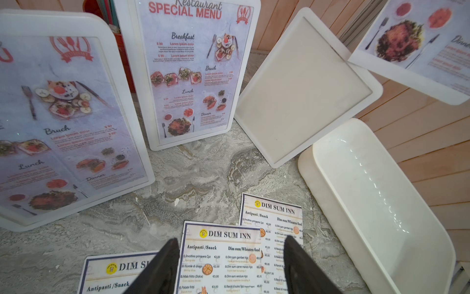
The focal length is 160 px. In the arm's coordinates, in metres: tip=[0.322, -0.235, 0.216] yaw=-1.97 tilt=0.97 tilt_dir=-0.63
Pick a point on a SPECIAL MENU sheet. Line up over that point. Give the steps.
SPECIAL MENU sheet: pixel (194, 34)
Going straight down, the gripper lands at: (191, 241)
Error right in the image: about -0.037 m
Error up in the image: about 0.208 m
Image right, in the arm's axes = (cos(yaw), sin(yaw)) = (cos(-1.97), sin(-1.97)) = (-0.389, -0.921)
Image up, in the arm's axes = (-sin(yaw), cos(yaw)) = (0.921, -0.389)
Move = error right * image right + error up * image up = -0.037 * (-0.389, -0.921) + 0.208 * (0.921, -0.389) = (0.206, -0.047) m
Goal = tip + move = (0.322, -0.235) + (0.206, -0.047) = (0.528, -0.282) m
Length of the move = sqrt(0.206^2 + (-0.047)^2) = 0.211 m
Lined up already (within 0.02 m)? 0.211 >= 0.02, so no
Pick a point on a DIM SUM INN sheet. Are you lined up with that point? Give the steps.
DIM SUM INN sheet: pixel (219, 266)
Going straight down, the gripper lands at: (191, 241)
Error right in the image: about 0.048 m
Error up in the image: about -0.035 m
Image right, in the arm's axes = (cos(yaw), sin(yaw)) = (cos(-1.97), sin(-1.97)) = (-0.389, -0.921)
Image up, in the arm's axes = (-sin(yaw), cos(yaw)) = (0.921, -0.389)
Move = error right * image right + error up * image up = 0.048 * (-0.389, -0.921) + (-0.035) * (0.921, -0.389) = (-0.051, -0.031) m
Goal = tip + move = (0.322, -0.235) + (-0.051, -0.031) = (0.271, -0.266) m
Length of the move = sqrt((-0.051)^2 + (-0.031)^2) = 0.060 m
Lined up (within 0.02 m)? 0.060 >= 0.02, so no
